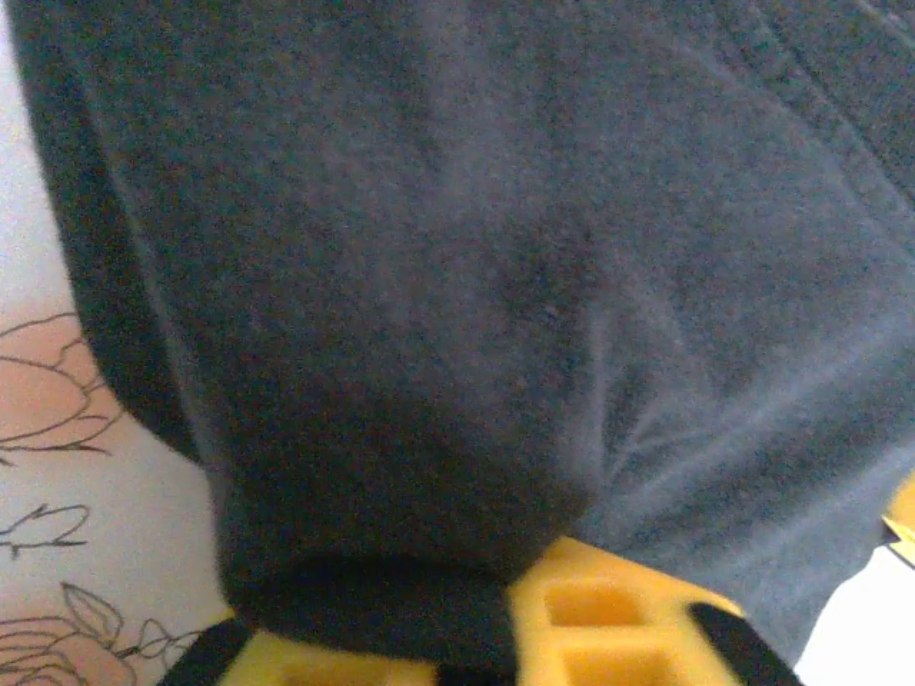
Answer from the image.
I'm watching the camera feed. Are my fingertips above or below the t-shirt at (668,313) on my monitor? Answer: The fingertips appear below the t-shirt at (668,313) in the image.
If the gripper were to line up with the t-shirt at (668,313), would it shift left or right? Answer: It's right for the t-shirt at (668,313).
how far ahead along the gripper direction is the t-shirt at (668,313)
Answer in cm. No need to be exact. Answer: 3 centimeters more.
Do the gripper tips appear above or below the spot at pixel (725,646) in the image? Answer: In the image, the gripper tips are above the spot at pixel (725,646).
